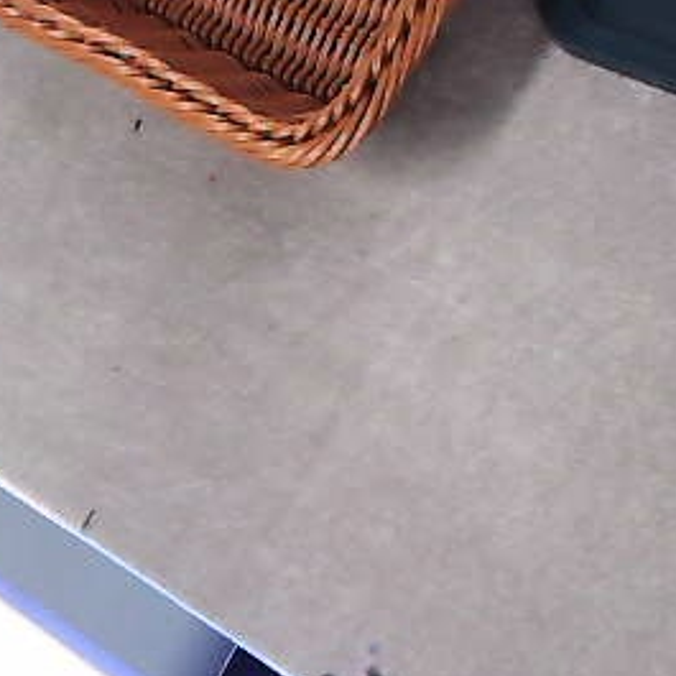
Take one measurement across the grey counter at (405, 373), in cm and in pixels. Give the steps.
Real size ≈ 23.1 cm
Opposite edges: (233, 628), (608, 75)
Apparent size = √((608 - 233)² + (628 - 75)²) = 668 px
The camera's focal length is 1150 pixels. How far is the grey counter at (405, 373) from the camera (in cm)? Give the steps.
Distance = focal length × real size / apparent size = 1150 × 23.1 / 668 = 39.8 cm
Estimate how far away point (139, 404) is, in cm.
44.1
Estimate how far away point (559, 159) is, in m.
0.389
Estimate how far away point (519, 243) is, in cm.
39.2
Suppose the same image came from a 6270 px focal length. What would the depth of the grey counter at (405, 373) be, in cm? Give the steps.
Distance = focal length × real size / apparent size = 6270 × 23.1 / 668 = 216.8 cm
